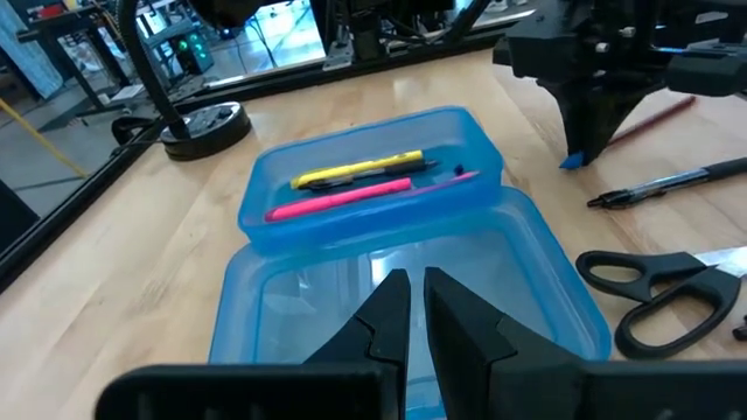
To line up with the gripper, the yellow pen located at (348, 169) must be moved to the right in this image.
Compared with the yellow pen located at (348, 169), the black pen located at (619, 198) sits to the right in the photo.
